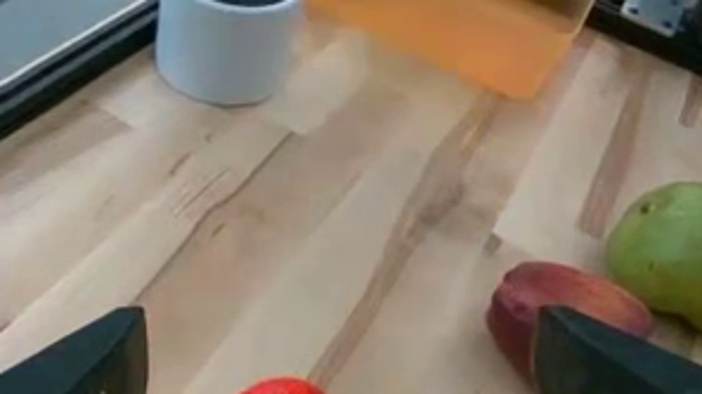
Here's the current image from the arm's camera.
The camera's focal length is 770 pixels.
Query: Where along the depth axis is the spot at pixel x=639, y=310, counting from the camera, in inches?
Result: The spot at pixel x=639, y=310 sits about 15.2 in away.
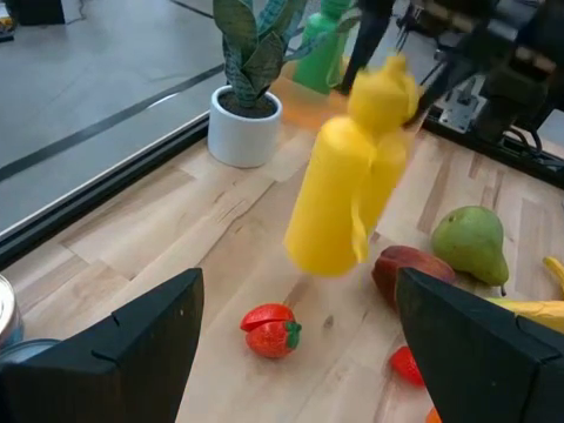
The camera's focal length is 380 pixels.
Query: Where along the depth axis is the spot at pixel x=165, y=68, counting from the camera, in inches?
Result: The spot at pixel x=165, y=68 sits about 97.0 in away.
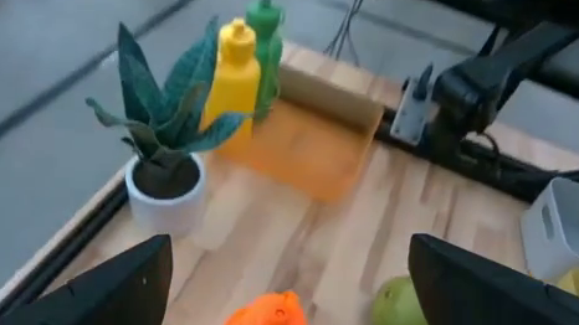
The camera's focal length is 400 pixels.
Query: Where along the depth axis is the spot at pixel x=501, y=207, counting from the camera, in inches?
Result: The spot at pixel x=501, y=207 sits about 25.6 in away.
